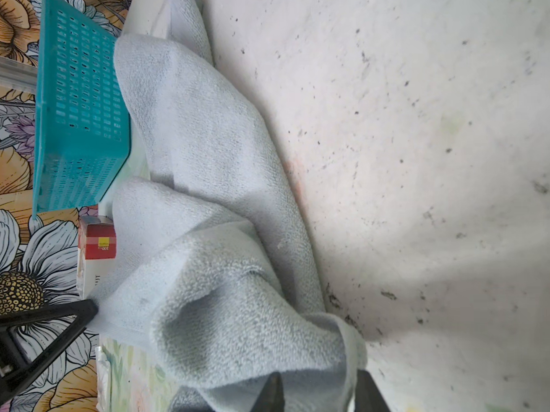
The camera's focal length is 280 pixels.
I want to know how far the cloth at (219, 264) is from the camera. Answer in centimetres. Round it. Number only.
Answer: 14
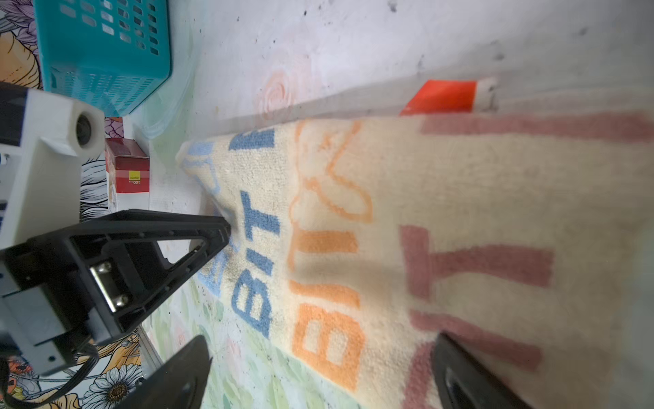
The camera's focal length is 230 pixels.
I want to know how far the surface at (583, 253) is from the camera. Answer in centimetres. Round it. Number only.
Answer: 6
